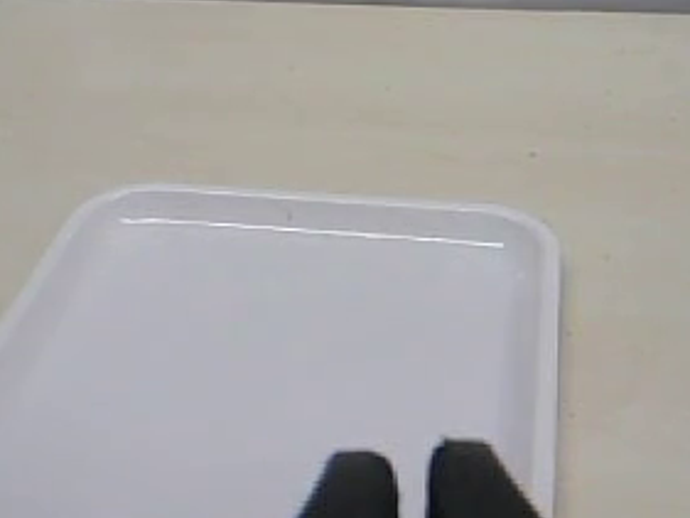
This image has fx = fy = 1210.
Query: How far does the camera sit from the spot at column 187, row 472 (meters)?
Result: The spot at column 187, row 472 sits about 0.395 meters away.
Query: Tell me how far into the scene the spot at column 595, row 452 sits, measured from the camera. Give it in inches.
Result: The spot at column 595, row 452 sits about 15.7 inches away.
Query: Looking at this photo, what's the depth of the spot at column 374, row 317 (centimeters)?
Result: Estimated at 46.1 centimeters.
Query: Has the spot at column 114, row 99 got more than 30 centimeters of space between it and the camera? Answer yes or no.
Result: yes
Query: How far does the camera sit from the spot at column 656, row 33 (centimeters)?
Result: Depth: 67.7 centimeters.
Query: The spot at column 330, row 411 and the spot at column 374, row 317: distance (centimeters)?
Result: Estimated: 5.5 centimeters.
